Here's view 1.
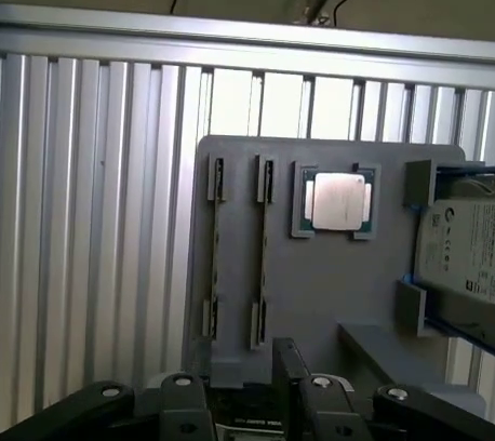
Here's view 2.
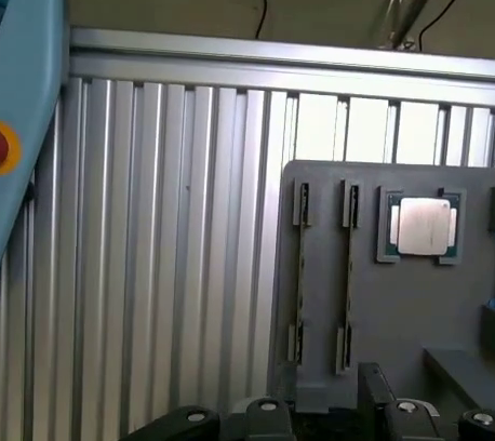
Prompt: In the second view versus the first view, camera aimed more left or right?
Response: left

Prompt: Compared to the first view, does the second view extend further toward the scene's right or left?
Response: left

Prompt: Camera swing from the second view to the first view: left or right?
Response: right

